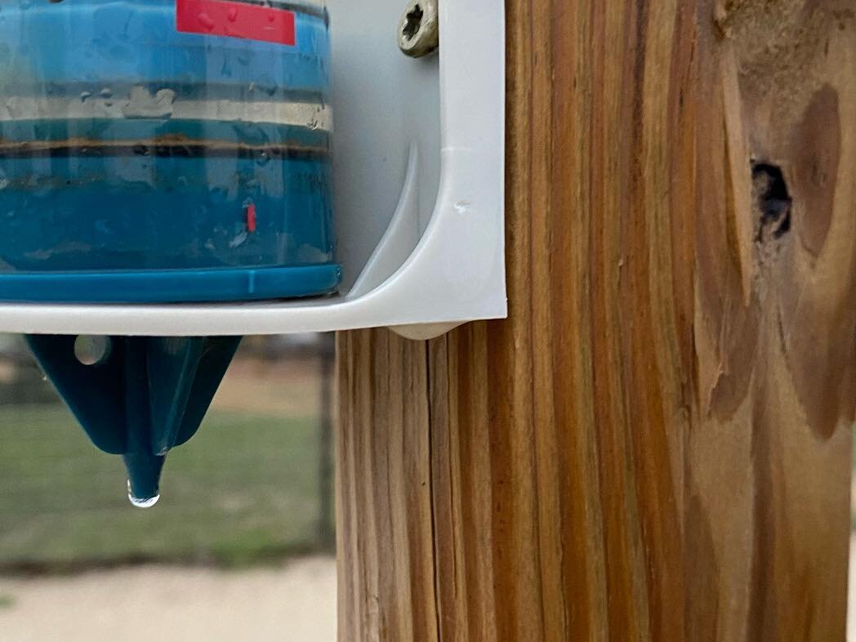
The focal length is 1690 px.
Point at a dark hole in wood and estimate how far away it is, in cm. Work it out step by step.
Pixel: (771, 202)
Opposite edges: (766, 162), (776, 239)
Size in pixels = sqrt((776 - 766)^2 + (239 - 162)^2) = 78 px
Physical size: about 1.2 cm
Depth = focal length * physical size / size in pixels = 1690 * 1.2 / 78 = 26.0 cm
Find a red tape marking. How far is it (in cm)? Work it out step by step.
Pixel: (234, 19)
Opposite edges: (176, 11), (293, 28)
Size in pixels = sqrt((293 - 176)^2 + (28 - 11)^2) = 118 px
Physical size: about 1.9 cm
Depth = focal length * physical size / size in pixels = 1690 * 1.9 / 118 = 27.2 cm
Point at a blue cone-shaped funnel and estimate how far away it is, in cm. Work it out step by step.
Pixel: (137, 395)
Opposite edges: (50, 381), (207, 407)
Size in pixels = sqrt((207 - 50)^2 + (407 - 381)^2) = 159 px
Physical size: about 2.6 cm
Depth = focal length * physical size / size in pixels = 1690 * 2.6 / 159 = 27.6 cm
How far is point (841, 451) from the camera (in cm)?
27.9
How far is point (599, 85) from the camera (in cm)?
26.0
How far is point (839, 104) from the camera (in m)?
0.27
